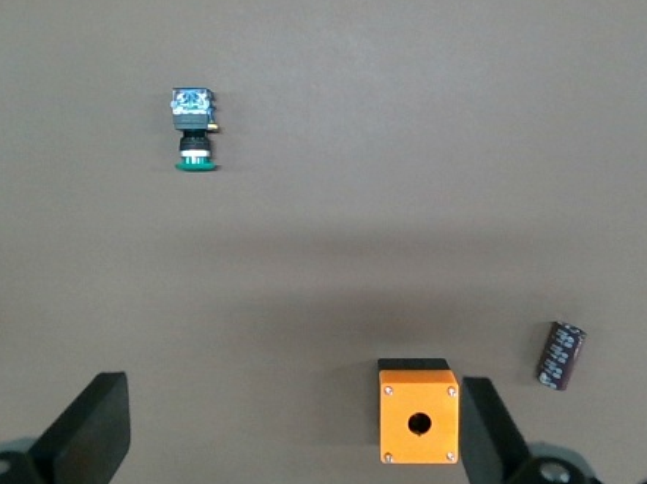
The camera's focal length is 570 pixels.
For the fingertips to be even with the orange box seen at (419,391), the arm must advance 0.348 meters.
The off-center distance of the orange box from the gripper centerline is 0.091 meters to the right.
In the eye-in-hand camera, the up/down gap between the gripper's aim and the orange box is 0.176 meters down.
